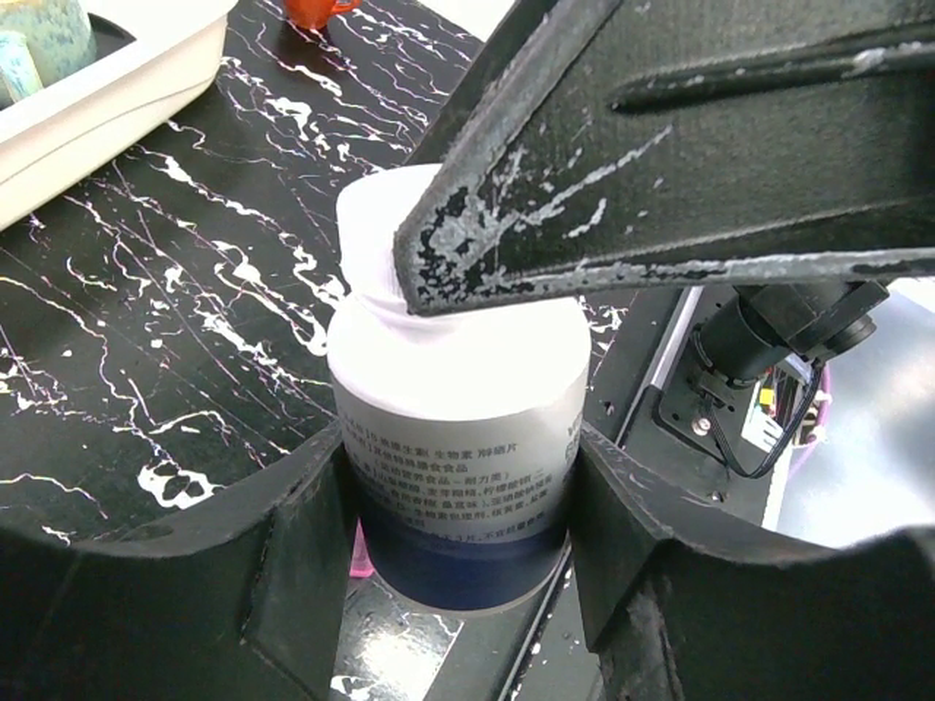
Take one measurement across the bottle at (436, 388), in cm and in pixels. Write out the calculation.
Physical size ~ 4.5 cm
Endpoints: (332, 381), (583, 398)
Size in the image = sqrt((583 - 332)**2 + (398 - 381)**2) = 252 px
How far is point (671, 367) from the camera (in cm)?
46.8
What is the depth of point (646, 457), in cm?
42.1
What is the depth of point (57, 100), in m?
0.330
